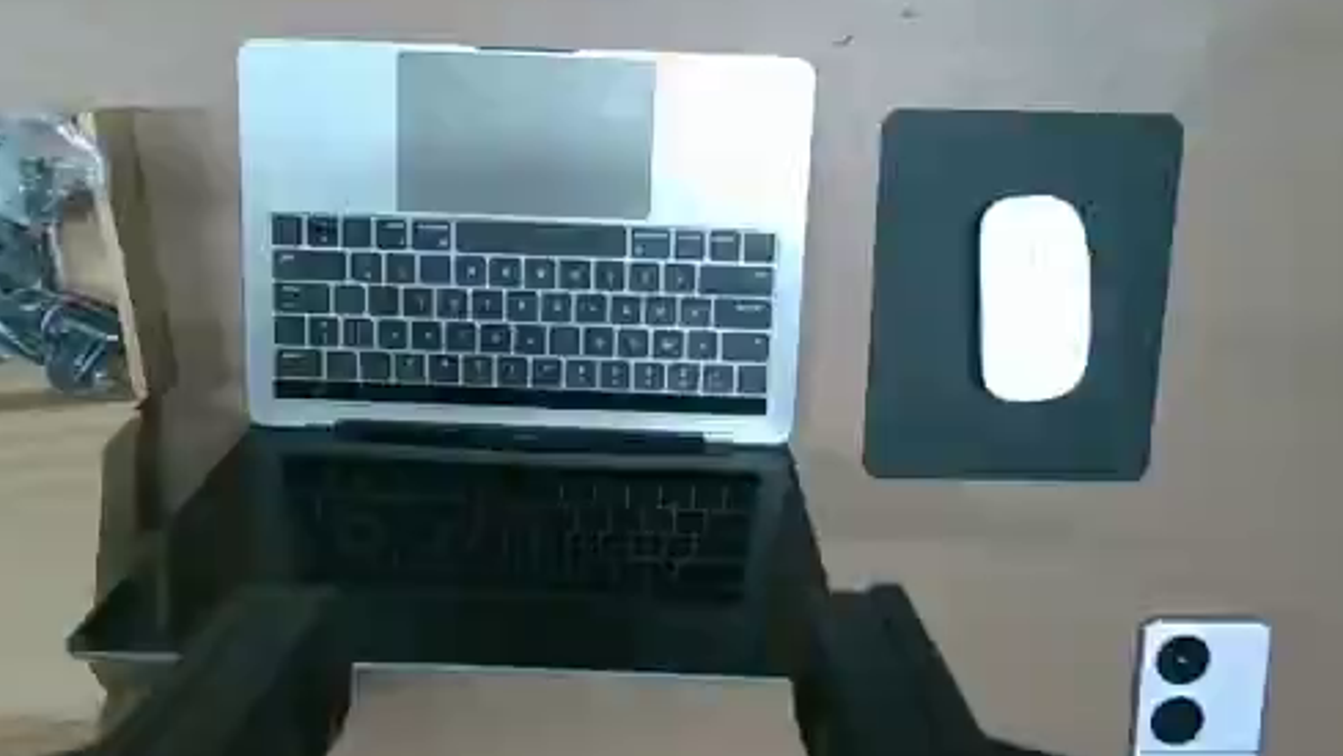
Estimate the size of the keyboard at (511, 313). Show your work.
Actual size ≈ 27.3 cm
Endpoints: (275, 305), (772, 322)
Size in pixels = √((772 - 275)² + (322 - 305)²) = 497 px
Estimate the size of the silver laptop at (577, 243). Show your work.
Actual size ≈ 30.5 cm
Endpoints: (241, 230), (804, 252)
Size in pixels = √((804 - 241)² + (252 - 230)²) = 563 px
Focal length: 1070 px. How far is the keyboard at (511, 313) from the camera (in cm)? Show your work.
Depth = focal length · actual size / size in pixels = 1070 · 27.3 / 497 = 58.8 cm
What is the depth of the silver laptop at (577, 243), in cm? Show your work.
Depth = focal length · actual size / size in pixels = 1070 · 30.5 / 563 = 58.0 cm
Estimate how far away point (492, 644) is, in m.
0.41
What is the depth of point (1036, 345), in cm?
56.6
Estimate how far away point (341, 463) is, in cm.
56.0
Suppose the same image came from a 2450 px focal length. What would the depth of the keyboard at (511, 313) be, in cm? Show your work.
Depth = focal length · actual size / size in pixels = 2450 · 27.3 / 497 = 134.6 cm
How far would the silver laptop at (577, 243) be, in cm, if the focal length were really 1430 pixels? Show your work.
Depth = focal length · actual size / size in pixels = 1430 · 30.5 / 563 = 77.5 cm
